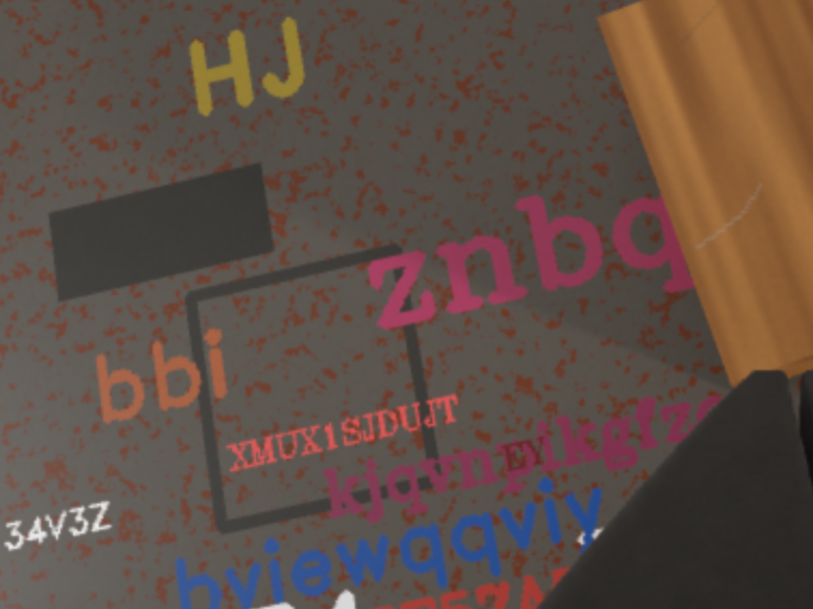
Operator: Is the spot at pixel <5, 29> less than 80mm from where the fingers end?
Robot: No.
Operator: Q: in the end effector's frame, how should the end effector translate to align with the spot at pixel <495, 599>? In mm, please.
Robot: Needs 30mm left and 74mm down to point at the spot at pixel <495, 599>.
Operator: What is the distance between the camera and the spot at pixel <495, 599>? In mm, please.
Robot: Roughly 189mm from the viewpoint.
